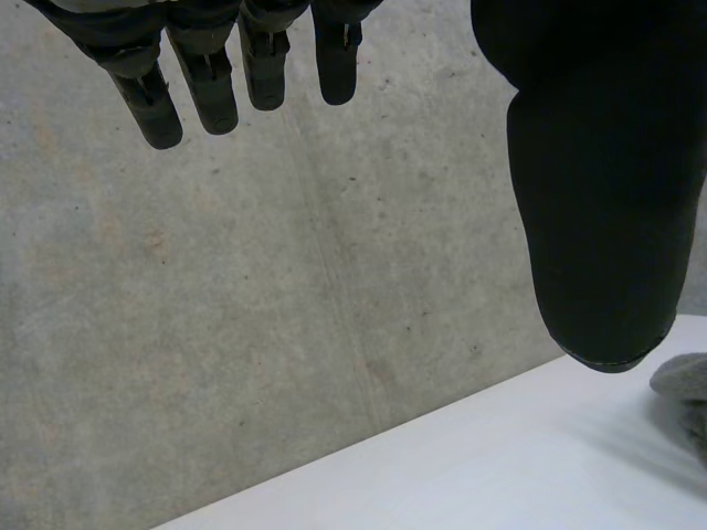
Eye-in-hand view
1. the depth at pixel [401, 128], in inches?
about 29.5 inches
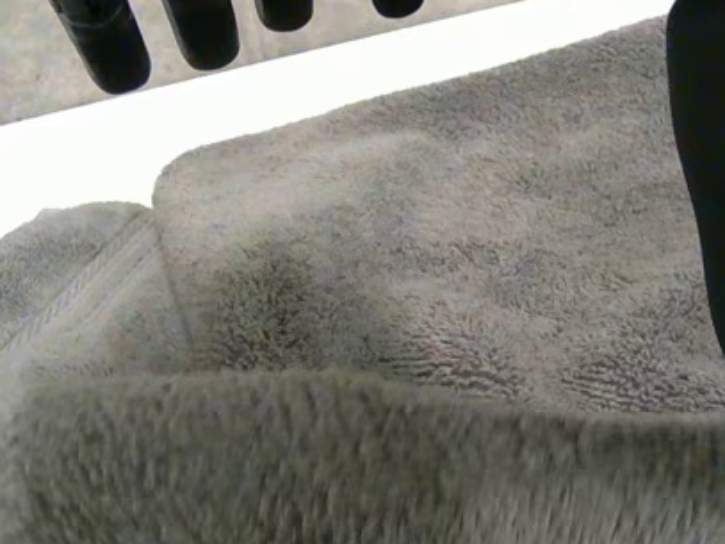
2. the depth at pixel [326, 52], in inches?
about 28.1 inches
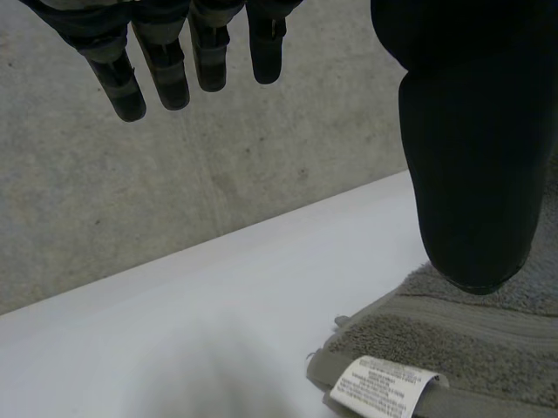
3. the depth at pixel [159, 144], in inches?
about 24.9 inches
